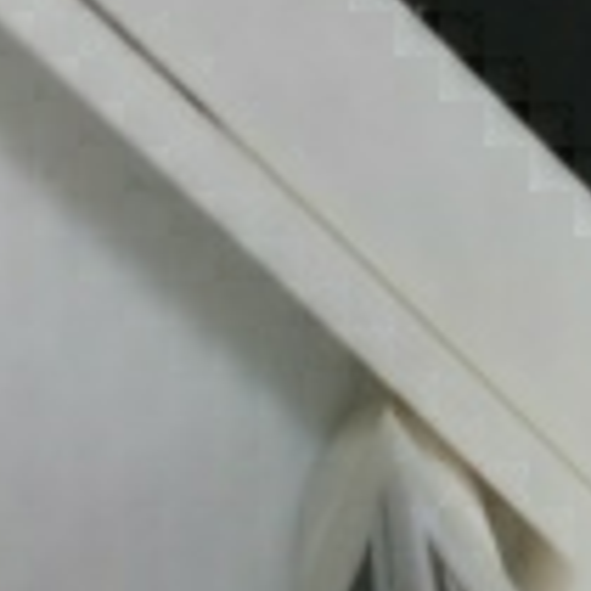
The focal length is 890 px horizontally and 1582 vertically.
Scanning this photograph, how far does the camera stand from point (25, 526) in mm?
158

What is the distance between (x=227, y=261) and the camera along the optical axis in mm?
152

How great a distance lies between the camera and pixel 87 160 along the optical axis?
152mm

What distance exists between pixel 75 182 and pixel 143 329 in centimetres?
1.7

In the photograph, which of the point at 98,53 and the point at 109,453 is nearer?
the point at 98,53

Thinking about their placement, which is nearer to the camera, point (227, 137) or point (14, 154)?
point (227, 137)

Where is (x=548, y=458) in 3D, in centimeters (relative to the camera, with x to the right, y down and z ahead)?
(3.6, 1.3, 12.4)

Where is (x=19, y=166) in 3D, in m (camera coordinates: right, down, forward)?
(-0.045, -0.012, 0.152)

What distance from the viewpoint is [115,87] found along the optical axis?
123 mm

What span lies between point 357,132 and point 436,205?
0.041 feet

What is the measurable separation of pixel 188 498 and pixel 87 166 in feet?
0.116

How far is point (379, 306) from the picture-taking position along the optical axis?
12.4 centimetres

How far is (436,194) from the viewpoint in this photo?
0.400 feet

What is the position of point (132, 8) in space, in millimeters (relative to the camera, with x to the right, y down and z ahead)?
(-22, -22, 123)

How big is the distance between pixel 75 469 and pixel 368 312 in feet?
0.194

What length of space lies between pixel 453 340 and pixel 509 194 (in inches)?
0.55

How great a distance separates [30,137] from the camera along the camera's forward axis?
15.2 cm

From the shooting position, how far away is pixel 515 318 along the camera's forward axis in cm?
12.2

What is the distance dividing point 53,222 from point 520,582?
0.271 ft

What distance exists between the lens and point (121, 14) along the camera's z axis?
124 mm
